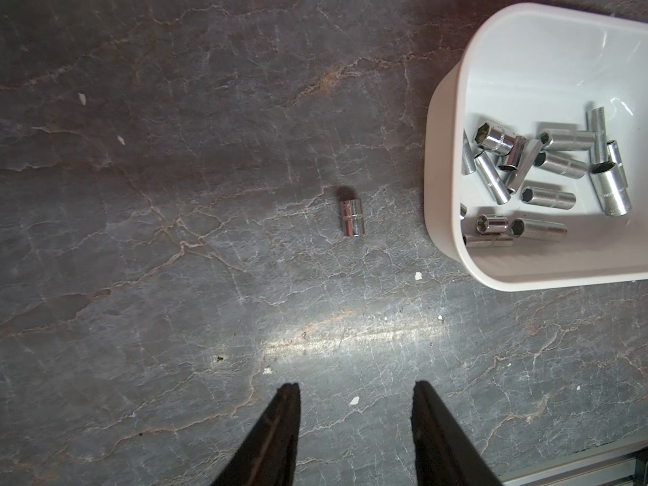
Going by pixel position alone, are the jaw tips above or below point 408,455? above
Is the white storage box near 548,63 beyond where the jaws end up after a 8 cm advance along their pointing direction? yep
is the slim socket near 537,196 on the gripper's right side yep
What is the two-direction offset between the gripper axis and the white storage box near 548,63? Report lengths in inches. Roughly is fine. right 6 in, up 4 in
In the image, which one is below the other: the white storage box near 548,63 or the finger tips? the finger tips
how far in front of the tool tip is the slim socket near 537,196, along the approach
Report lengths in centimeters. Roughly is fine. 17 cm
